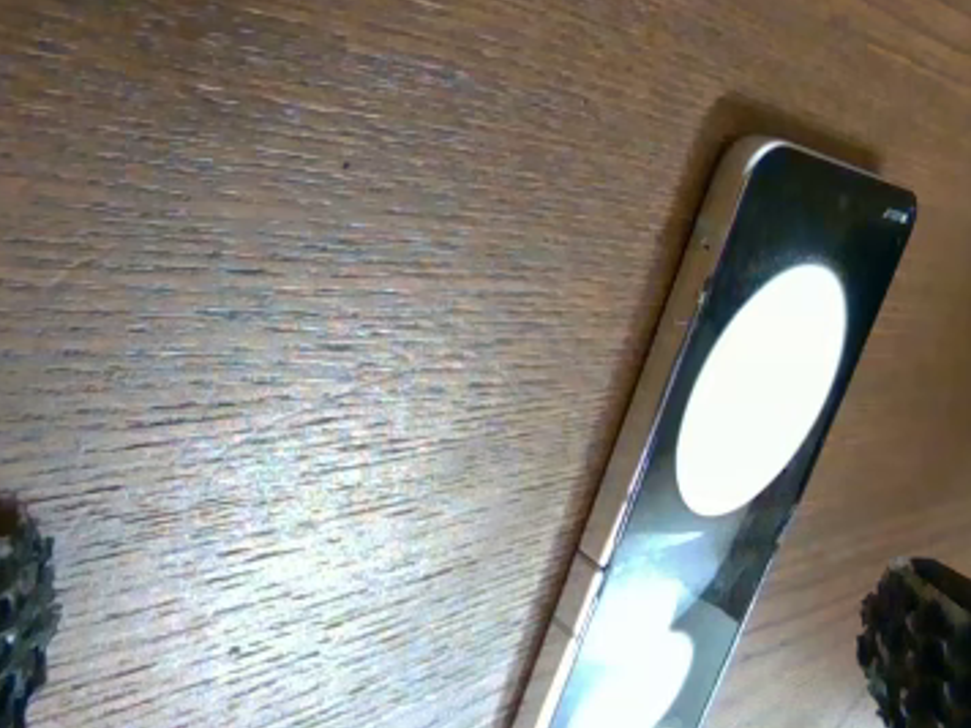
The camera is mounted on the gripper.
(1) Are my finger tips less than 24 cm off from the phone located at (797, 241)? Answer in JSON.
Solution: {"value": true}
